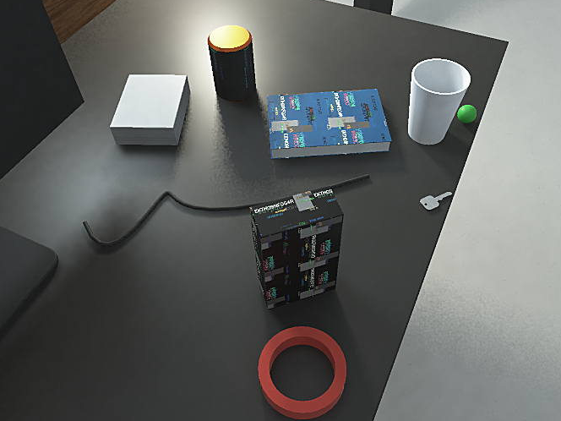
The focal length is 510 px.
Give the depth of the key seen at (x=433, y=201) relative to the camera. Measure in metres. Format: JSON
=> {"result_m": 0.752}
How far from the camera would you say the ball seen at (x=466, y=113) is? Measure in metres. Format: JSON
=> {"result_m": 0.836}
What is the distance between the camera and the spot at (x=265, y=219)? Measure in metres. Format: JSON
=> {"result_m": 0.541}
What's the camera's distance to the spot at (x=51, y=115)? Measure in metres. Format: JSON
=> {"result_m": 0.709}
